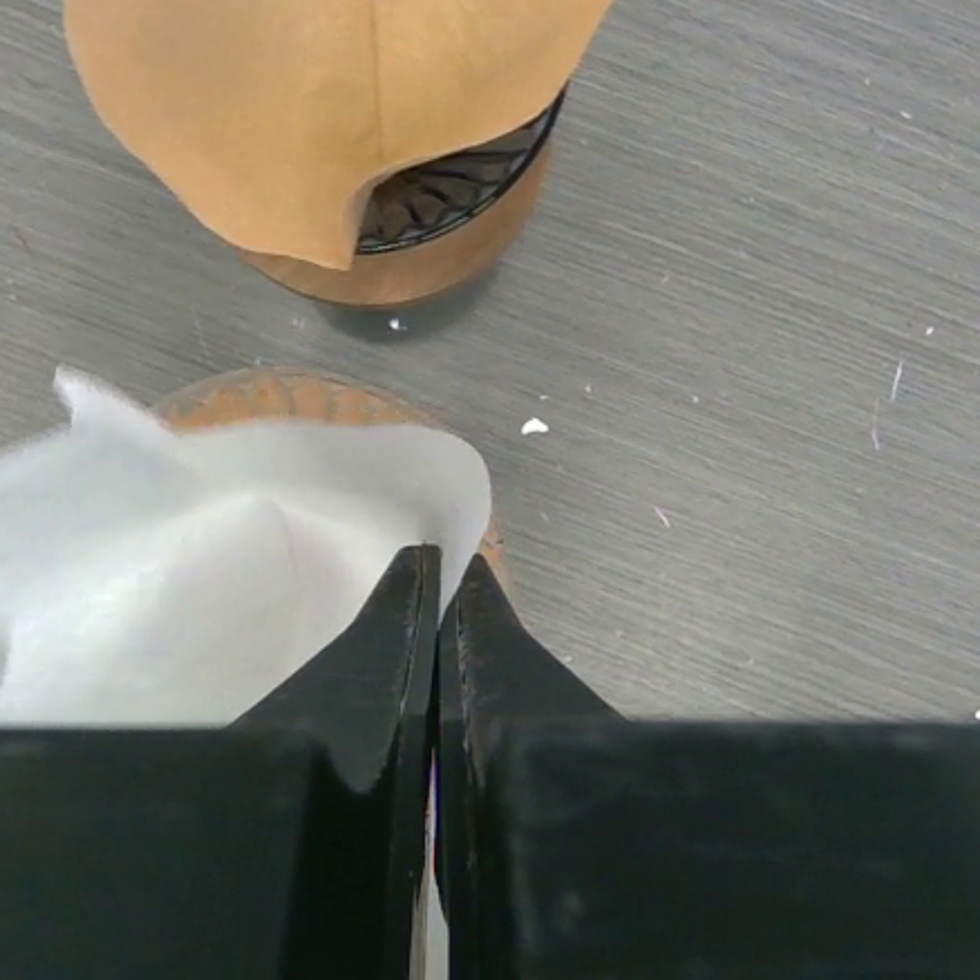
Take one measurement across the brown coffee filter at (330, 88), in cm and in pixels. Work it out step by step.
Real span ≈ 9.3 cm
Opposite edges: (86, 88), (560, 88)
Span in the image = 560 - 86 = 474 px
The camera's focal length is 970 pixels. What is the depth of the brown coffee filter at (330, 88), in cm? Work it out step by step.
Depth = focal length * real span / span in the image = 970 * 9.3 / 474 = 19.0 cm
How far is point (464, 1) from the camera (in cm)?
18.3
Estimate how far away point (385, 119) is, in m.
0.183
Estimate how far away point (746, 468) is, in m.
0.403
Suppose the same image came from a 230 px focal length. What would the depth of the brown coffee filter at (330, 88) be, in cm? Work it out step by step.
Depth = focal length * real span / span in the image = 230 * 9.3 / 474 = 4.5 cm
